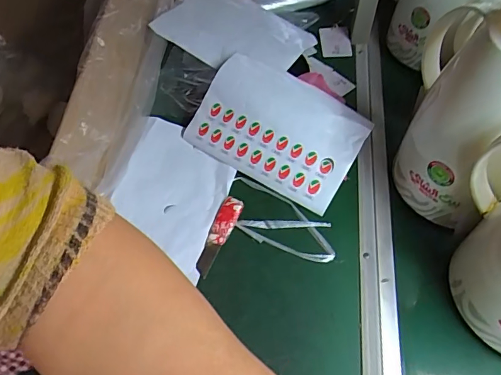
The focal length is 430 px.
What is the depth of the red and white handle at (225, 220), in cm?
54.4
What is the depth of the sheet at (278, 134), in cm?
60.3
